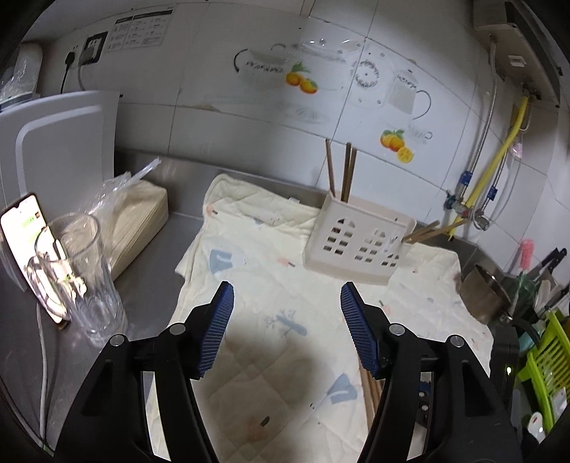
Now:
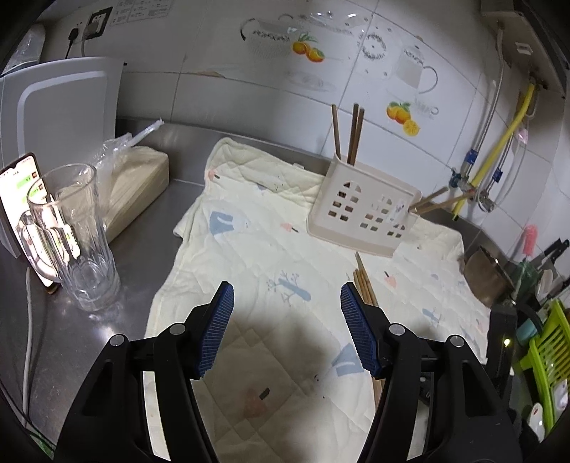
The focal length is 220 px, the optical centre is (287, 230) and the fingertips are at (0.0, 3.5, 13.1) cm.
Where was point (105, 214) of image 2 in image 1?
[109, 254]
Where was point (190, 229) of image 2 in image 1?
[191, 269]
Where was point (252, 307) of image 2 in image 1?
[252, 342]
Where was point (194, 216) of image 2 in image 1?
[195, 255]
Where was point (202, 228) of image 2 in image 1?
[202, 267]
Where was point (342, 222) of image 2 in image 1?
[337, 255]
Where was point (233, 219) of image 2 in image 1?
[231, 256]
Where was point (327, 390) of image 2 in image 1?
[322, 417]
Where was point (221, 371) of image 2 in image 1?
[226, 402]
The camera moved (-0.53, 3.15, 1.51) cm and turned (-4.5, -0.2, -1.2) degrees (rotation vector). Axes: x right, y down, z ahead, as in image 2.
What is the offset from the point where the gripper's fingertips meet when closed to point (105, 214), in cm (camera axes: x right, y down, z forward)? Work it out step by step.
Match in image 1: (109, 254)
Lens distortion: too large to triangulate
Depth ≈ 21.3 cm
Right of the camera ≈ -23.6 cm
Down from the camera ≈ -2.1 cm
Offset = (right, down, depth) − fingertips = (-23.6, -2.1, 21.3) − (0.0, 3.5, 13.1) = (-23.6, -5.6, 8.2) cm
Between the fingers? no
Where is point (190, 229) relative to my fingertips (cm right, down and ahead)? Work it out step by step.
Match in image 1: (191, 269)
Lens distortion: too large to triangulate
Depth ≈ 28.4 cm
Right of the camera ≈ -13.4 cm
Down from the camera ≈ -0.1 cm
Offset = (right, down, depth) − fingertips = (-13.4, -0.1, 28.4) − (0.0, 3.5, 13.1) = (-13.4, -3.6, 15.3) cm
Between the fingers? no
